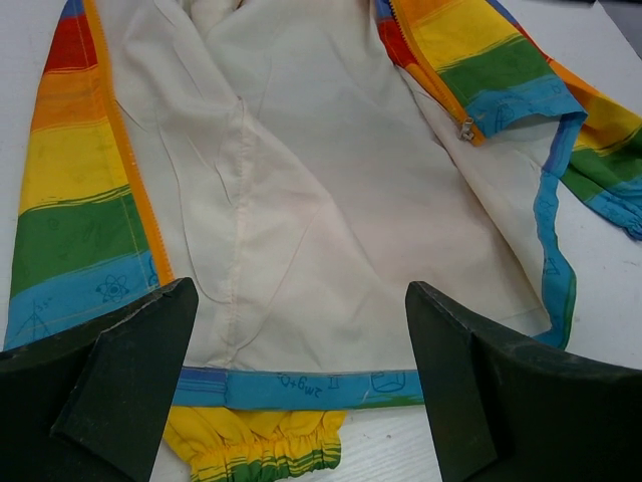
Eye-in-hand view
Is it the case that the surface at (464, 221) is closer to the camera than the zipper located at (135, 190)? Answer yes or no. Answer: No
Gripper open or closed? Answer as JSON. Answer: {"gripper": "open"}
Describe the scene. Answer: A rainbow-striped jacket lies spread open on a white surface, showing its pale lining. It has orange zipper edging and small line drawings on its blue stripe, and a gathered yellow and green cuff pokes out below the bottom edge. Two dark gripper fingers reach in from the lower part of the view.
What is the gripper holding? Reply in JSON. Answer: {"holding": null}
What's the camera depth reading for the surface at (474, 86), in cm? Round it. Digits only. Answer: 38
How long would a straight line from the hem located at (301, 385) to the surface at (423, 422) be, in cm? Round it. Digits only. Answer: 10
Is the hem located at (301, 385) nearer than 50 cm to the camera or not? Answer yes or no. Answer: Yes
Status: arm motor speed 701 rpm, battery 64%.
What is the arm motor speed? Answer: The arm motor speed is 701 rpm.
